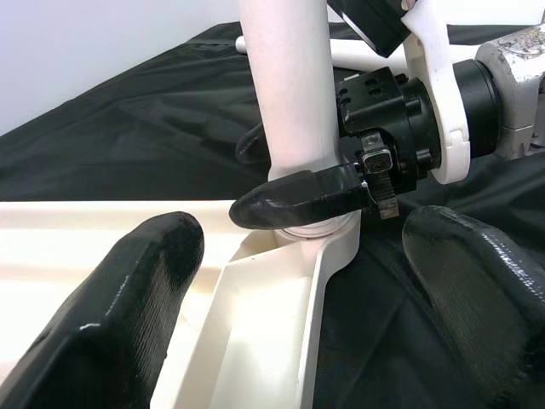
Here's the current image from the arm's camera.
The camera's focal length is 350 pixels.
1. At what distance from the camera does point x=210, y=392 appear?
Estimated at 16.2 centimetres.
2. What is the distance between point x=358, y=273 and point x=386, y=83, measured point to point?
Just about 10.6 centimetres.
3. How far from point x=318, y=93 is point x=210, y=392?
roughly 14.5 centimetres
